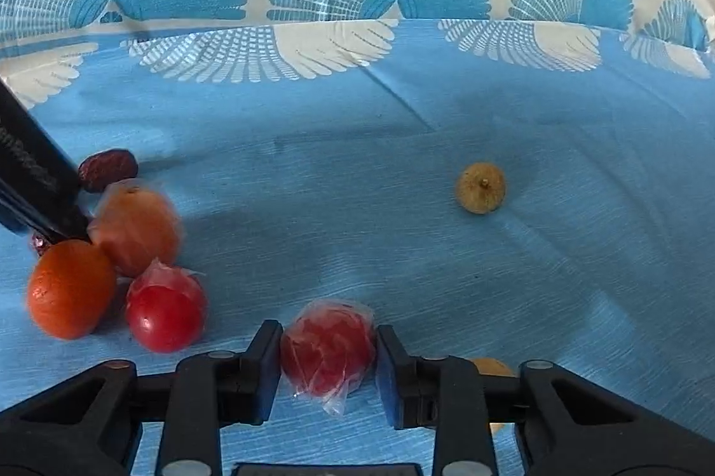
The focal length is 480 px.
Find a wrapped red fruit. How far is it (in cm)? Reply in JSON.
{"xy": [327, 353], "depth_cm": 12.1}
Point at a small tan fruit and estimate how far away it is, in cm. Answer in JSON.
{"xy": [481, 187], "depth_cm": 22.7}
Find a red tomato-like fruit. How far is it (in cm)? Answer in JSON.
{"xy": [166, 310], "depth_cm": 14.7}
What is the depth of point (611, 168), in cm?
27.0
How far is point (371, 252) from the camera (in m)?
0.201
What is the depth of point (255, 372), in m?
0.099
